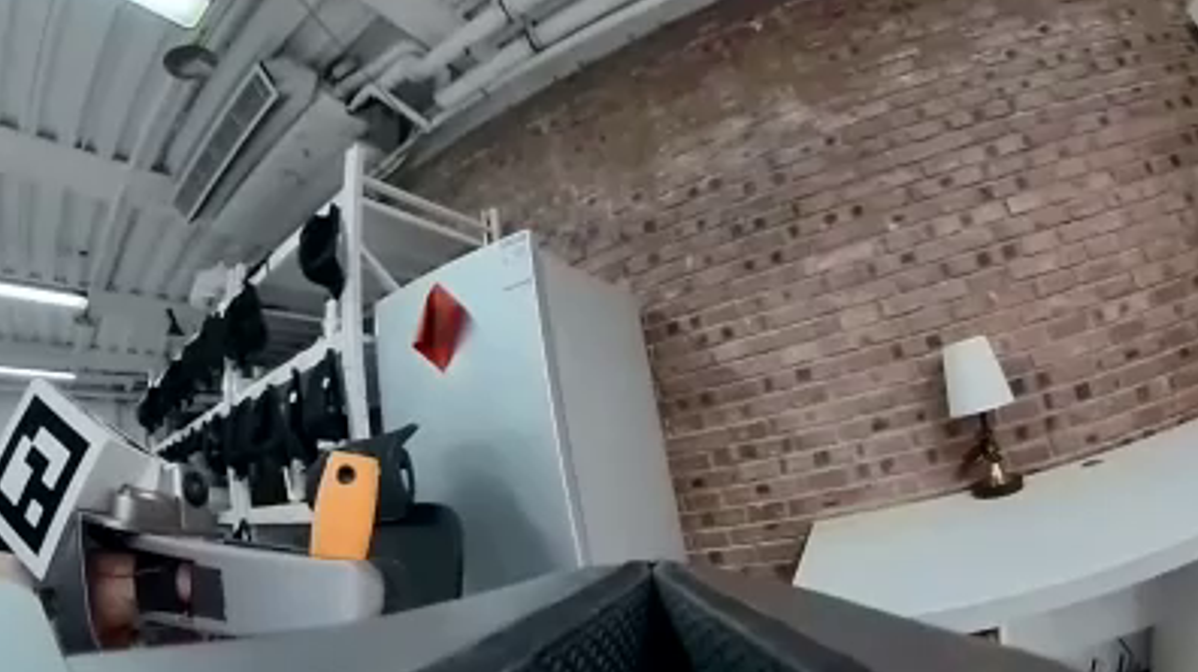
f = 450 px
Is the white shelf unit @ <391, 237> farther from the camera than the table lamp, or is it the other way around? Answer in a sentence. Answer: That would be the white shelf unit.
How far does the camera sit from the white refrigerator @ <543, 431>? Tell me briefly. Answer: Maybe 33.1 inches.
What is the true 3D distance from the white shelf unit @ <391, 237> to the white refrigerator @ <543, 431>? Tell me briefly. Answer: Somewhere around 37.7 inches.
